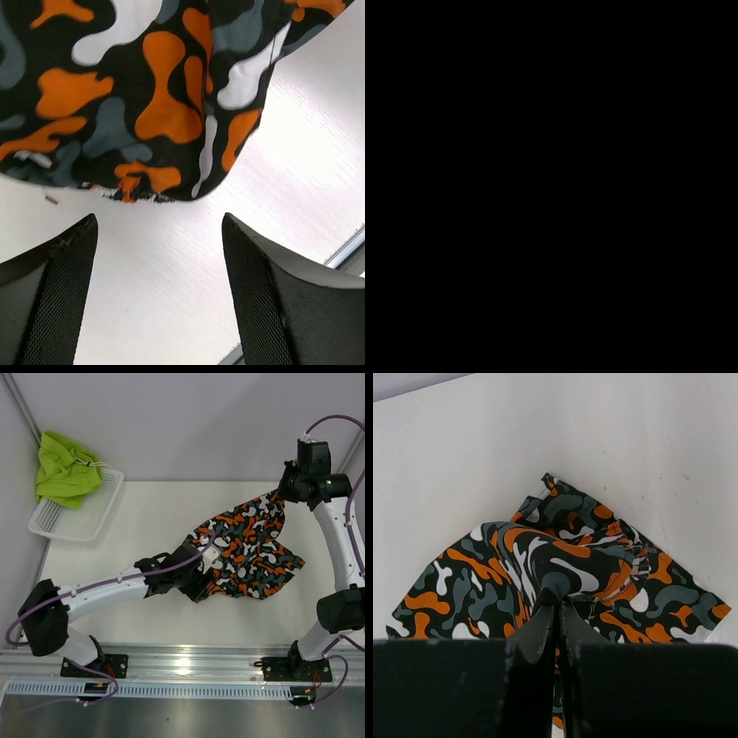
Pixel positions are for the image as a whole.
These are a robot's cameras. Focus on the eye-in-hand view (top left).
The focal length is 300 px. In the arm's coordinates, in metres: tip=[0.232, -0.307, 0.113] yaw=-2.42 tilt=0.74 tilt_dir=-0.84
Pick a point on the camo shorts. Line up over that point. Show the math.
Camo shorts: pixel (144, 98)
Where the gripper would land: (162, 196)
Gap right in the image ≈ -0.010 m
Gap up in the image ≈ 0.065 m
Image right, in the arm's axes = (cos(yaw), sin(yaw)) = (cos(-2.42), sin(-2.42)) = (-0.751, -0.661)
Image up, in the arm's axes = (-sin(yaw), cos(yaw)) = (0.661, -0.751)
Move = gap right · image right + gap up · image up = -0.010 · (-0.751, -0.661) + 0.065 · (0.661, -0.751) = (0.050, -0.042) m
Goal = tip + move = (0.232, -0.307) + (0.050, -0.042) = (0.282, -0.349) m
Length of the move = √(0.050² + (-0.042)²) = 0.065 m
Lined up to begin with (within 0.02 m)? 0.065 ≥ 0.02, so no
